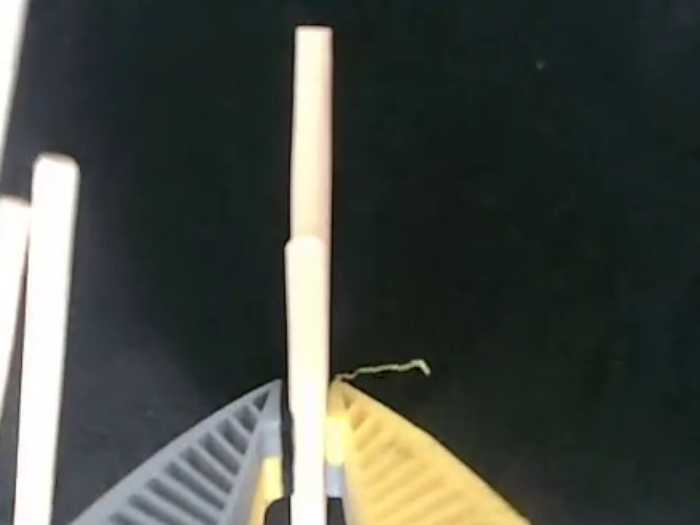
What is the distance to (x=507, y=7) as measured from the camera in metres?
0.097

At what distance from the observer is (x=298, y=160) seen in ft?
0.348

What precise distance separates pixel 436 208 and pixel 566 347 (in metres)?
0.033

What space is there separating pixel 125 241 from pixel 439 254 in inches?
1.91

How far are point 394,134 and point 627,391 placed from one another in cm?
5.9

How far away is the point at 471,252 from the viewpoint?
11.2 cm

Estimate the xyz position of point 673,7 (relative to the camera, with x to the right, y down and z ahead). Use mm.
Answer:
(42, -33, 97)

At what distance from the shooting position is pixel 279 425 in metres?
0.114

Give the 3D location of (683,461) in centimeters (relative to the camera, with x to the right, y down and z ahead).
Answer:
(5.8, 3.5, 12.7)

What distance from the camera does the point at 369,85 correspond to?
4.02 inches

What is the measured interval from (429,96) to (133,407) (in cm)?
7.0

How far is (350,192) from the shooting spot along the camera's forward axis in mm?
109

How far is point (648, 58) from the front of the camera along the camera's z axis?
0.326 feet

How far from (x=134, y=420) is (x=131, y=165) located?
0.145 ft

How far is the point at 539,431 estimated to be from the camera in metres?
0.125

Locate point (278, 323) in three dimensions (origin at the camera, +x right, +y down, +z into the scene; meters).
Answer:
(-0.012, 0.010, 0.116)

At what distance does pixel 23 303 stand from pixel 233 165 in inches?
1.65

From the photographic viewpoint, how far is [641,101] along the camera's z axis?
10.2 centimetres
